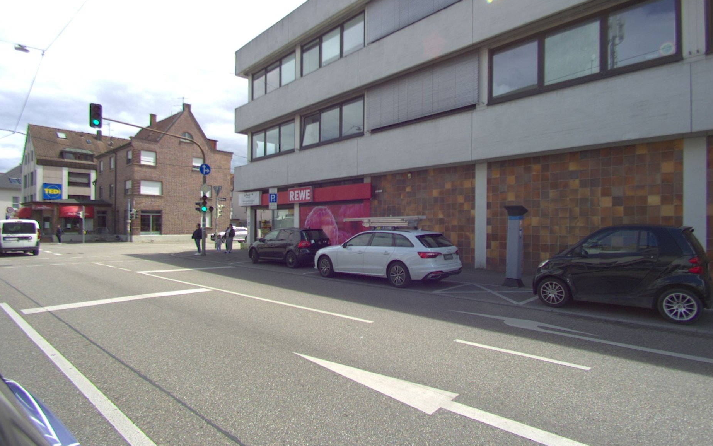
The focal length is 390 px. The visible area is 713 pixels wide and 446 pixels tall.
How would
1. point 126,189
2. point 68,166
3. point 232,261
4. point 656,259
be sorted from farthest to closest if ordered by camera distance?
1. point 68,166
2. point 126,189
3. point 232,261
4. point 656,259

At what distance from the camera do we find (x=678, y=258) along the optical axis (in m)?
6.27

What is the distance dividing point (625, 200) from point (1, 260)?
24.0m

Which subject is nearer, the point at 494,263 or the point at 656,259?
the point at 656,259

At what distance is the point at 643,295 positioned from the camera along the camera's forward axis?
6.45 m

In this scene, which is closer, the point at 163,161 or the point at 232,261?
the point at 232,261

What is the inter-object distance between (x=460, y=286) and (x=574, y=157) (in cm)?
484

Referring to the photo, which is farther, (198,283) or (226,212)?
(226,212)

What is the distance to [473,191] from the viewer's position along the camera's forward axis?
42.2ft

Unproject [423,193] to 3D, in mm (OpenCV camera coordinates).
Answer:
(2486, -1071, 14347)

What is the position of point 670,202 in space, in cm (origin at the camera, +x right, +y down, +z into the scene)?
(737, -46, 926)

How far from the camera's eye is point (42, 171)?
49.4m

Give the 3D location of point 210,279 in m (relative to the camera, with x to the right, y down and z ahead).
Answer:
(-4.21, 1.59, 11.04)

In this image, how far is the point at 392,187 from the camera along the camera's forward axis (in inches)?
608

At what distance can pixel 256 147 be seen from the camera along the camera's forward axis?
24216 mm

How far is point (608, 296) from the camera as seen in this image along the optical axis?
271 inches

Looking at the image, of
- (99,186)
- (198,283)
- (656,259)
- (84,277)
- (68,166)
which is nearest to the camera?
(656,259)

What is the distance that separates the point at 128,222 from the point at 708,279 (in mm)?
41596

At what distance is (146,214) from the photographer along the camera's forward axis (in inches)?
1513

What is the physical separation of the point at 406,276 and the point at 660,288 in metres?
4.85

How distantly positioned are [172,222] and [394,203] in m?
32.5

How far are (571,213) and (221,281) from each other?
989 cm

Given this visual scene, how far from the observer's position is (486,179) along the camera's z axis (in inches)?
495
